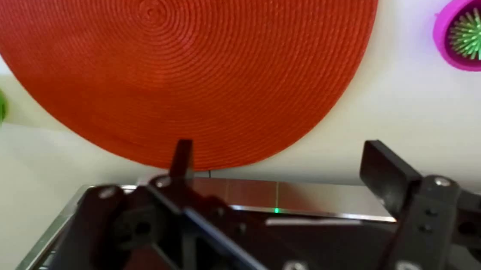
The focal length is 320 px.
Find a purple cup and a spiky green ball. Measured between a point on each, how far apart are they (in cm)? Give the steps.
Purple cup: pixel (442, 38), depth ~ 23.0 cm
Spiky green ball: pixel (477, 33), depth ~ 23.2 cm
Difference in the image plane ~ 2.8 cm
Depth difference = 23.2 - 23.0 = 0.2 cm
Straight-line distance = sqrt(difference in the image plane**2 + depth difference**2) = sqrt(2.8**2 + 0.2**2) = 2.8 cm
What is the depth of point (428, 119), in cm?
29.6
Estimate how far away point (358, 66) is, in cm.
27.9
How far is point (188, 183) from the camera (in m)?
0.129
